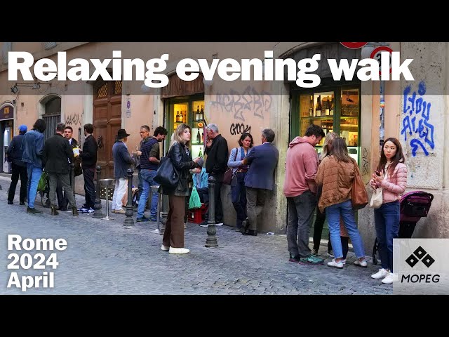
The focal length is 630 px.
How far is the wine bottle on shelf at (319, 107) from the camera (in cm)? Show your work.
Edges: (318, 95), (318, 116)
Physical size ≈ 35.5 cm
Apparent size = 116 - 95 = 21 px
Distance = focal length * physical size / apparent size = 630 * 35.5 / 21 = 1065.0 cm
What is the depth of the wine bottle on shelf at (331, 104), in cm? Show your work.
Edges: (332, 94), (331, 115)
Physical size ≈ 35.2 cm
Apparent size = sqrt((332 - 331)^2 + (115 - 94)^2) = 21 px
Distance = focal length * physical size / apparent size = 630 * 35.2 / 21 = 1056.0 cm
